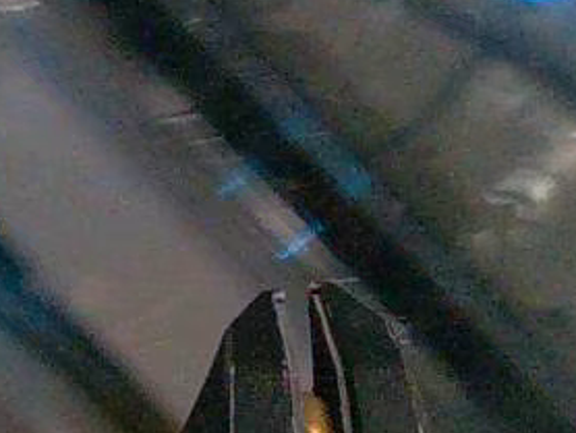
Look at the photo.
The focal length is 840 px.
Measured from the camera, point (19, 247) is 26.8 cm away.
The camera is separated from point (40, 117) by 23.6 cm.
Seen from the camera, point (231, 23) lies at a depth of 23.7 cm.
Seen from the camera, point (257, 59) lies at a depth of 23.8 cm.
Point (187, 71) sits 24.2 cm from the camera.
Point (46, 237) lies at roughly 25.7 cm from the camera.
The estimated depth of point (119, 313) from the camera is 26.0 cm.
